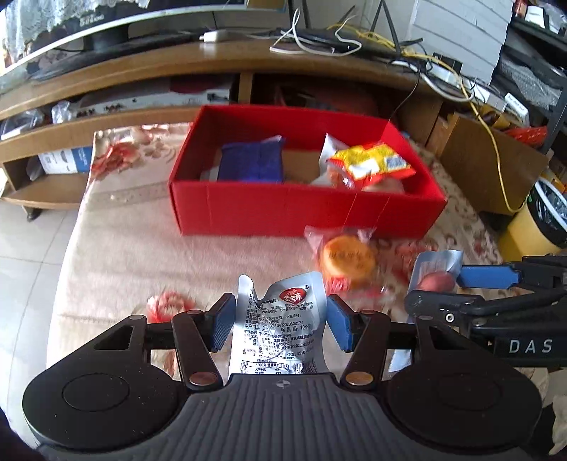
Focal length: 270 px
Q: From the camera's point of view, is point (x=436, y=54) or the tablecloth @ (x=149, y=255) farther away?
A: The farther one is point (x=436, y=54).
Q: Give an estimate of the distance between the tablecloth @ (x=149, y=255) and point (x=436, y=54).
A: 858 millimeters or so.
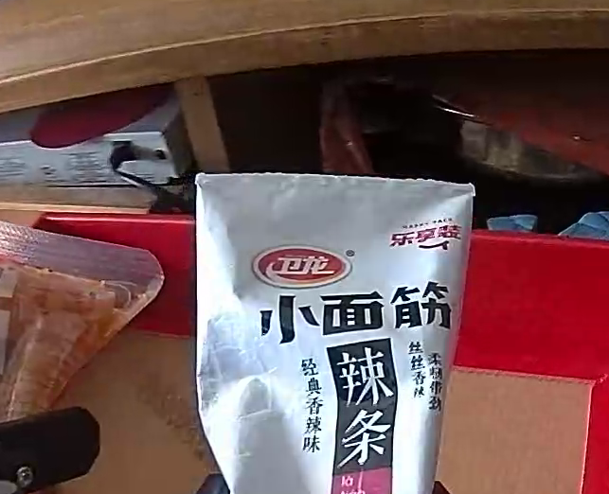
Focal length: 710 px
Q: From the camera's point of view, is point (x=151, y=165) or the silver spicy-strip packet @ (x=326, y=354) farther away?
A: The farther one is point (x=151, y=165).
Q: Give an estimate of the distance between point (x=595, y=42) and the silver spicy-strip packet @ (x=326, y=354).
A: 198 millimeters or so.
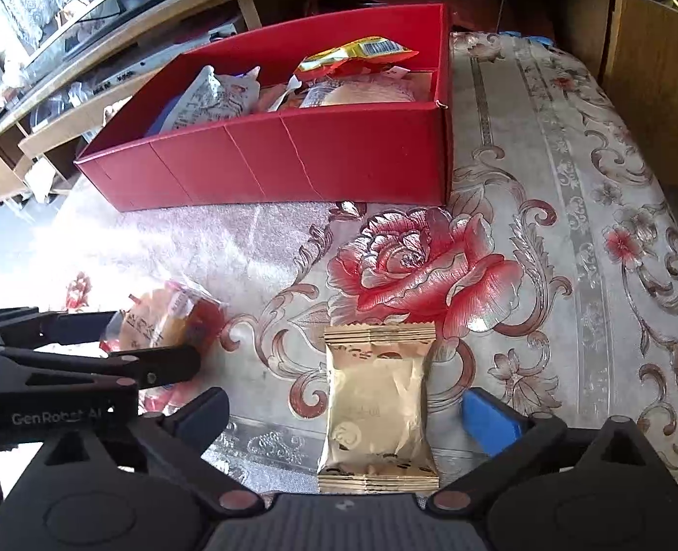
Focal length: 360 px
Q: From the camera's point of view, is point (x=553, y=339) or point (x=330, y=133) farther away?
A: The farther one is point (x=330, y=133).
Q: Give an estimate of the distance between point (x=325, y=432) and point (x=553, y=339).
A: 113 millimeters or so.
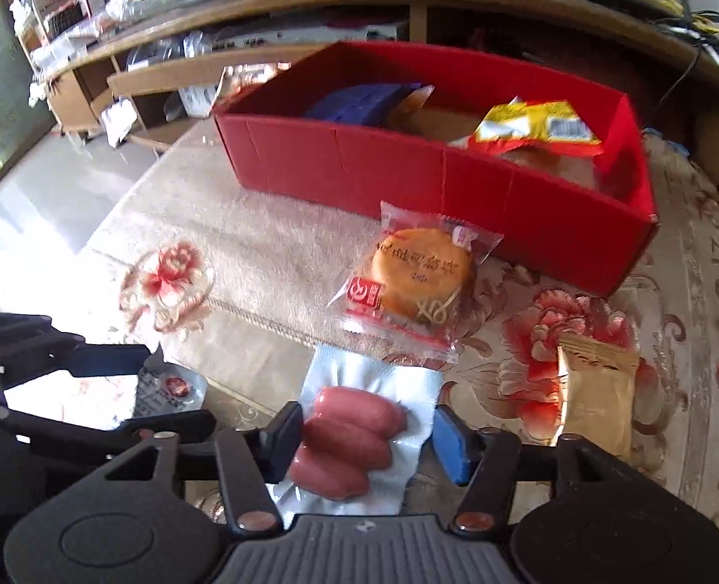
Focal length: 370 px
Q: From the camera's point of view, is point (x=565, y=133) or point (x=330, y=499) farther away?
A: The farther one is point (x=565, y=133).
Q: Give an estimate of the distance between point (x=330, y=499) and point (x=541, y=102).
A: 335 millimeters or so.
